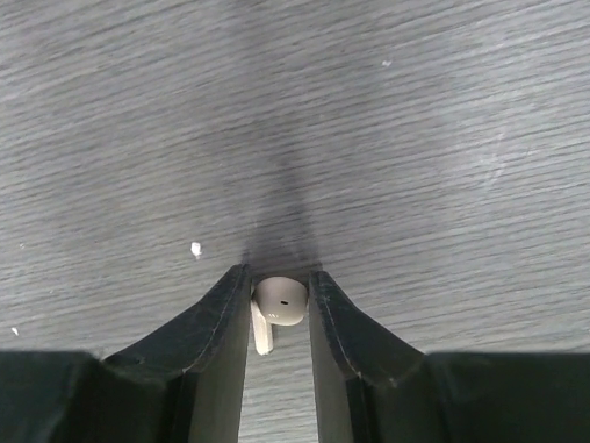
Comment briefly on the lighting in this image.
Soft and fairly even, with a faint shadow near the gripper tips.

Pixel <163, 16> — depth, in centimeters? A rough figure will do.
approx. 13 centimetres

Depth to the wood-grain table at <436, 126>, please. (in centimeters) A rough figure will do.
approx. 13 centimetres

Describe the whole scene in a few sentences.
Two dark gripper fingers reach in from the bottom of the view, with a small pale, rounded object between their tips. Beneath them is a gray surface with fine, streaky grain lines. A few tiny white specks are scattered across it.

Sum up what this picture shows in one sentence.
A black two-fingered gripper is positioned around a small off-white object with a rounded end and a dark mark on it, over a gray streaked surface.

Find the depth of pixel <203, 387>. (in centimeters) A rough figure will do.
approx. 7 centimetres

